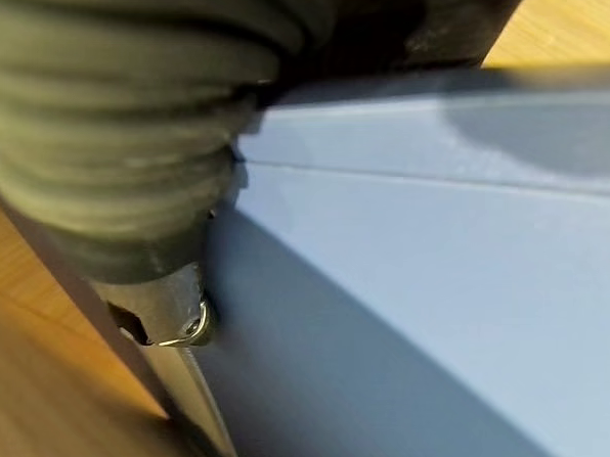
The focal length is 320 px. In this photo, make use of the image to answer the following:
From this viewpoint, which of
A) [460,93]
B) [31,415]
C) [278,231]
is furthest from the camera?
[31,415]

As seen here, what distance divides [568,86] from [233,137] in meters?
0.050

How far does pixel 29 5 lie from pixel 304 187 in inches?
1.98

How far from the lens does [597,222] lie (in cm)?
4.0

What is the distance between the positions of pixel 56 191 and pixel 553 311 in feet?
0.285

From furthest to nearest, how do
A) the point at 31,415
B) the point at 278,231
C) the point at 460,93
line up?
the point at 31,415 → the point at 278,231 → the point at 460,93

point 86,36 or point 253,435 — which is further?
point 253,435

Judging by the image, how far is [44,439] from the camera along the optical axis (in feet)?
0.340

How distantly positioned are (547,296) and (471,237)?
0.045 feet

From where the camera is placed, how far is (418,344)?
6.1 cm

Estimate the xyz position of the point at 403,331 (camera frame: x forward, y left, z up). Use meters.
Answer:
(0.062, -0.019, -0.020)

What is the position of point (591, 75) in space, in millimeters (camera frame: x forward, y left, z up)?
(38, -32, 17)

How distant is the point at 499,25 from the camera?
3.31 inches

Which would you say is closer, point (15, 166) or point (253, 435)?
point (15, 166)

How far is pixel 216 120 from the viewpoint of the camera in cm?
5.7

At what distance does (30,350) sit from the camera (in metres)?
0.141

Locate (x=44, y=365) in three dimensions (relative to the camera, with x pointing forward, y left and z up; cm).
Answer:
(13.8, 11.8, -6.2)

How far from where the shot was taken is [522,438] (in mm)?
56

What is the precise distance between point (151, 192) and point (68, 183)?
0.050ft

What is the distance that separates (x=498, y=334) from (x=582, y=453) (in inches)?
1.03

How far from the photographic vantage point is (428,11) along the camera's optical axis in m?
0.076

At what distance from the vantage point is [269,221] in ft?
0.232
